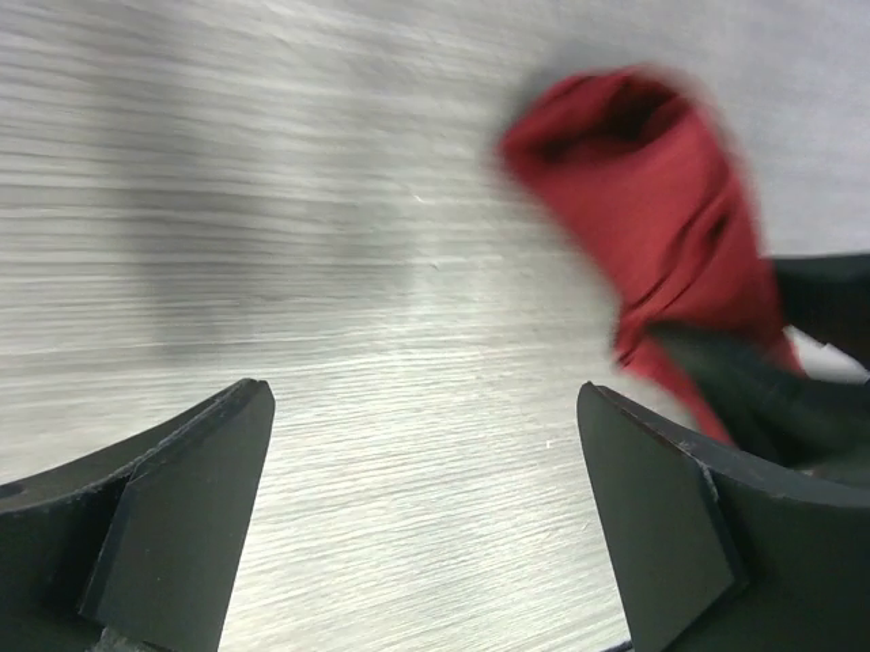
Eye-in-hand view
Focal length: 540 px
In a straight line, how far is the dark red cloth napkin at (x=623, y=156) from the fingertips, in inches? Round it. 4 inches
